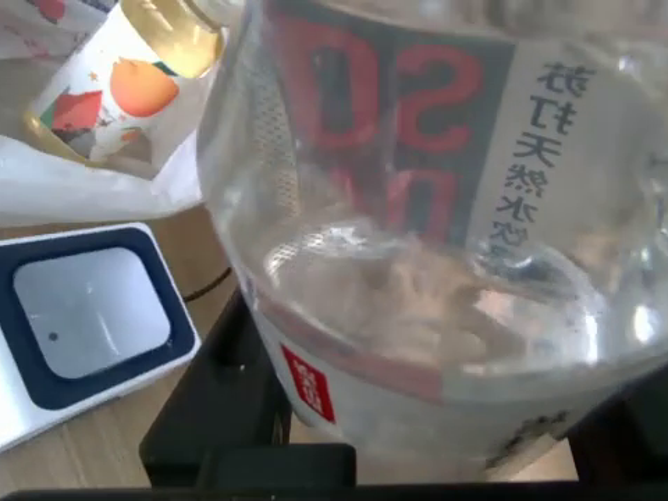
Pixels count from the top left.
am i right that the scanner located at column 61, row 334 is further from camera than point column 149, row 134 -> No
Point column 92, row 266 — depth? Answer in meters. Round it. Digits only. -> 0.26
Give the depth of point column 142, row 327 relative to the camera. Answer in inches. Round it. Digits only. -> 11
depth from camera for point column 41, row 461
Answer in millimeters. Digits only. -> 253
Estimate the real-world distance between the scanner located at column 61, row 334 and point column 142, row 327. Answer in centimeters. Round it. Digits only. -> 4
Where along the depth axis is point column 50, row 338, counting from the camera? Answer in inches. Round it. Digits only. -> 9
